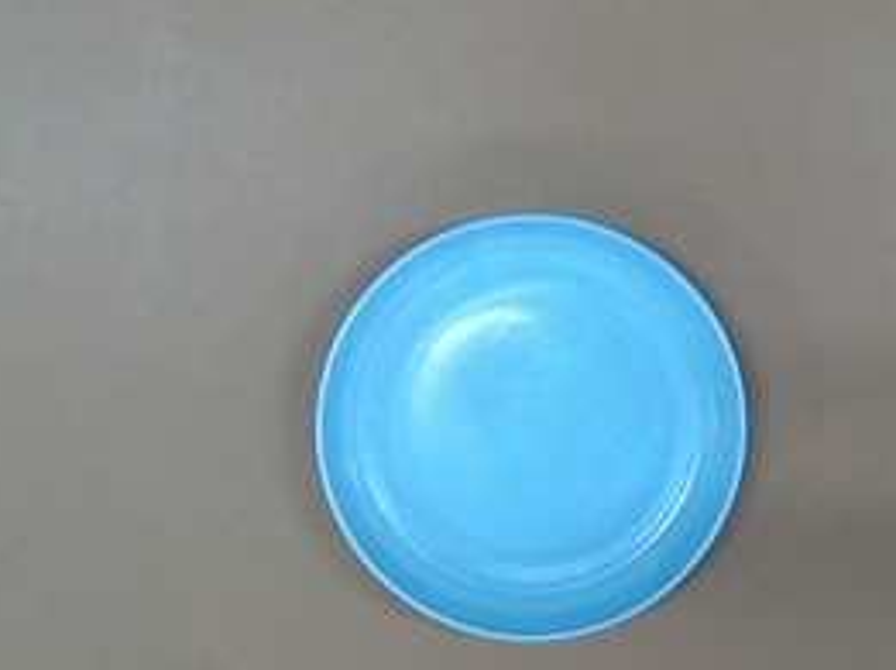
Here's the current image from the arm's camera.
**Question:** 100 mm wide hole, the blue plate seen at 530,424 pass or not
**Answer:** no

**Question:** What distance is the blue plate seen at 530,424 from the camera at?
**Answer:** 63.9 cm

